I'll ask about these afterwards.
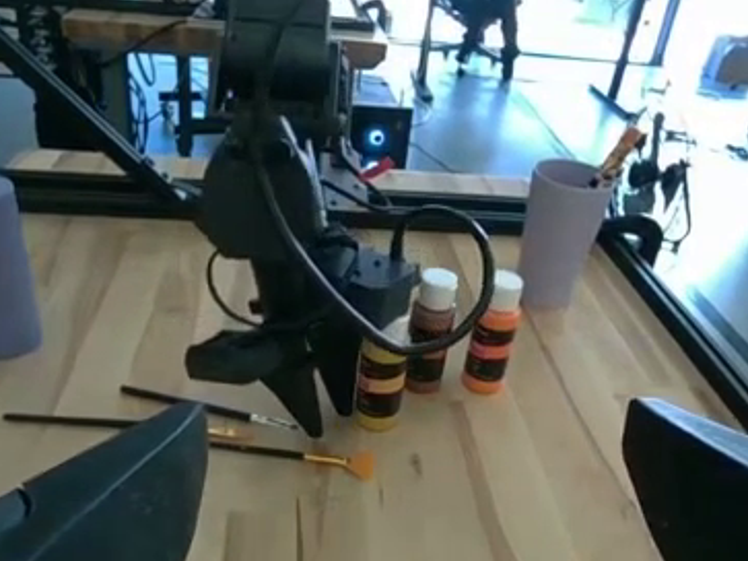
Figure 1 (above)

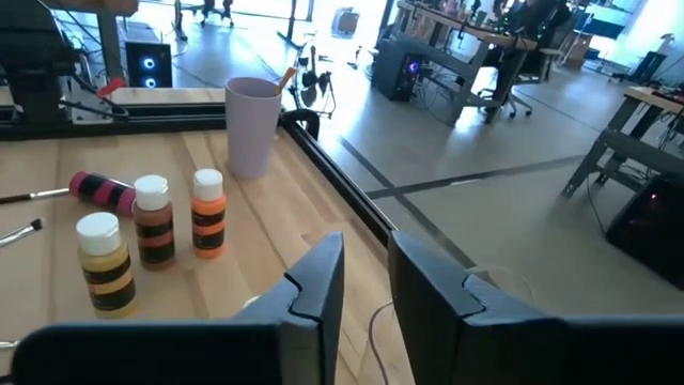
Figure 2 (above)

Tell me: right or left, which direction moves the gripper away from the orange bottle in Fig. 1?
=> Left.
